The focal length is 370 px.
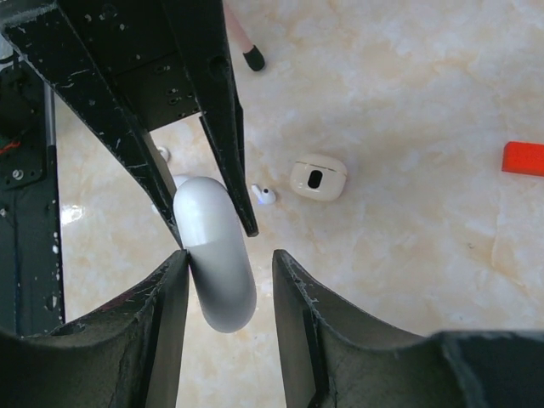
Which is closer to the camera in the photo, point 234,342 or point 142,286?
point 142,286

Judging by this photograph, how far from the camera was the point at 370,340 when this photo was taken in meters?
0.066

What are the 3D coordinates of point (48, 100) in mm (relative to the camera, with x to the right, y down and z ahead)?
(-318, -147, 496)

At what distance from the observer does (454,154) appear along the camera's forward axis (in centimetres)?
37.1

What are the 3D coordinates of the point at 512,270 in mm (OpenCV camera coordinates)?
(210, 59, 338)

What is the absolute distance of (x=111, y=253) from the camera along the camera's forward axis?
1.372 feet

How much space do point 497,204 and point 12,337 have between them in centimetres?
39.5

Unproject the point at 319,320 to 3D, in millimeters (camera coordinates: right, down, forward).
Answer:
(10, 25, 80)

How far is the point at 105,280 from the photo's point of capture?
1.350 ft

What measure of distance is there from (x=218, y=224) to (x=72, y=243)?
1.200ft

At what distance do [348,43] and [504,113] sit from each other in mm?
174

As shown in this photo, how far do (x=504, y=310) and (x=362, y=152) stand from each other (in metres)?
0.190

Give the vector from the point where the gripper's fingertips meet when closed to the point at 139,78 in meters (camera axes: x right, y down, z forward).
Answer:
(-0.043, -0.078, 0.012)

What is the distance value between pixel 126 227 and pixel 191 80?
1.064 feet

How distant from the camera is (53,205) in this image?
1.477 ft

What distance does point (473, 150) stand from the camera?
1.210 ft

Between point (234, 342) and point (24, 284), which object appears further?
point (24, 284)

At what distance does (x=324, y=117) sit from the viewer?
0.407 meters

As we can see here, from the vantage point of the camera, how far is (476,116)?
0.376 m

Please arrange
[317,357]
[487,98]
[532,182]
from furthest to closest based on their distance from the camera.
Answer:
[487,98] → [532,182] → [317,357]

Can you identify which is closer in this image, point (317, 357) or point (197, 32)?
point (317, 357)

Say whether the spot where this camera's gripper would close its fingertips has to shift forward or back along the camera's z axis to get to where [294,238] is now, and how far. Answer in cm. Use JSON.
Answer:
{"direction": "forward", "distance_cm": 23.3}

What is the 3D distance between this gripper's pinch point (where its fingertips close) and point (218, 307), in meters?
0.023

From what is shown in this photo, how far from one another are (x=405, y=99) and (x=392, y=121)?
1.11 inches

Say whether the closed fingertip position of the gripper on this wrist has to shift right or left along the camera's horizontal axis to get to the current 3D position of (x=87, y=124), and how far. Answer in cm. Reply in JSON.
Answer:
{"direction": "left", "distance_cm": 5.6}

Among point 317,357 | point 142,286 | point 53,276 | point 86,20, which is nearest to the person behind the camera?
point 317,357

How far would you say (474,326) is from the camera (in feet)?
1.091
